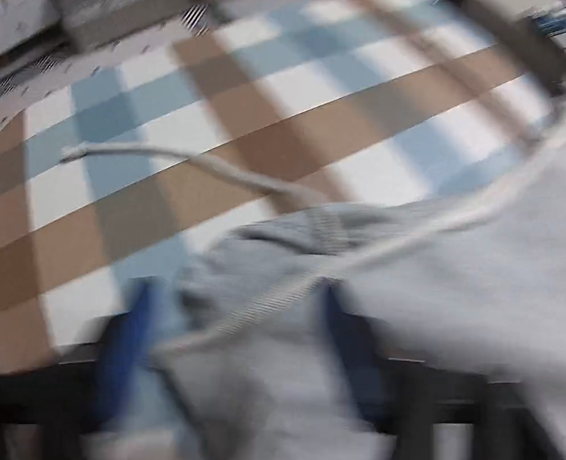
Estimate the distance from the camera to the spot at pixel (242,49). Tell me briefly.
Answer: 405 mm or so.
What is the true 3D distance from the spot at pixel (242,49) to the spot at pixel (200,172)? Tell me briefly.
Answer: Close to 196 mm.
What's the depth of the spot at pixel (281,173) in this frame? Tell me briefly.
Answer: That's 320 mm.
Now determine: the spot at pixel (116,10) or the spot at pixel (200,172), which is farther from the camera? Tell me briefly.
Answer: Looks like the spot at pixel (116,10).
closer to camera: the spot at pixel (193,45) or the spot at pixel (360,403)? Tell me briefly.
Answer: It's the spot at pixel (360,403).
